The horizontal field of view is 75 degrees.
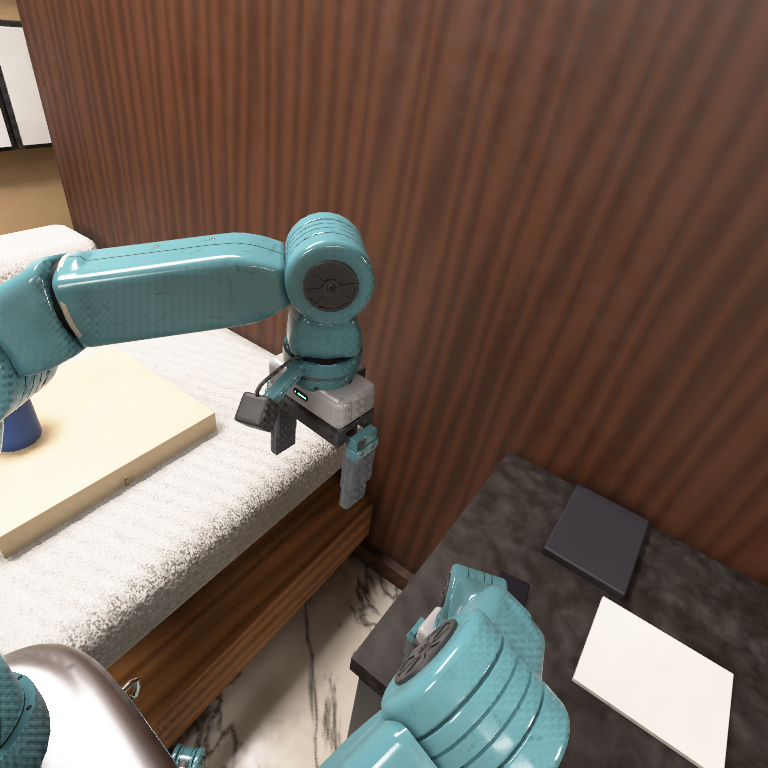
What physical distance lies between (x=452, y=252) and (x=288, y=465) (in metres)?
0.64

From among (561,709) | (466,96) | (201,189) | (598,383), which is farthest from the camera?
(201,189)

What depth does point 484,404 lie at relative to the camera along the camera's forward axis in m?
1.20

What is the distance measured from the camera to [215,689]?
1.26 metres

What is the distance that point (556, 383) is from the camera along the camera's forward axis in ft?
3.49

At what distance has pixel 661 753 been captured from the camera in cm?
73.1

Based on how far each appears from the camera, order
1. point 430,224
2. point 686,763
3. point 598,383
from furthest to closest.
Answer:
point 430,224
point 598,383
point 686,763

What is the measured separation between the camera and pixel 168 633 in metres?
1.22

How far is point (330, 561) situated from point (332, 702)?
0.38 meters

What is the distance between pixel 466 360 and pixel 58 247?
1.57 metres

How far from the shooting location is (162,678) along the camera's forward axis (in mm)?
1143

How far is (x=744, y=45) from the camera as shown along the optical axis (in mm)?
678

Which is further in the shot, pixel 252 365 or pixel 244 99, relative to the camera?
pixel 252 365

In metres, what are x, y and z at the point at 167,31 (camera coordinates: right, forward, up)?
(-0.551, 1.269, 0.897)

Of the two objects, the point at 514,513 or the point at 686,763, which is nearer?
the point at 686,763

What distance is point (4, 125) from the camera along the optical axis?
220.1 centimetres

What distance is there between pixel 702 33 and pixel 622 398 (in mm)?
598

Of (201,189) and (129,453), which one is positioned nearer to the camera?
(129,453)

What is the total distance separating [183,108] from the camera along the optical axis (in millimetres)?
1356

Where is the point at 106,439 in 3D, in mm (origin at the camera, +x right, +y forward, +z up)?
(-637, 1145, -127)

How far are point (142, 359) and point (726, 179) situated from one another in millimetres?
1469

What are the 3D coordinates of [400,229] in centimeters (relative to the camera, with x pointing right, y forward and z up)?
(3.7, 112.2, 34.8)

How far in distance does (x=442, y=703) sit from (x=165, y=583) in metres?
0.86
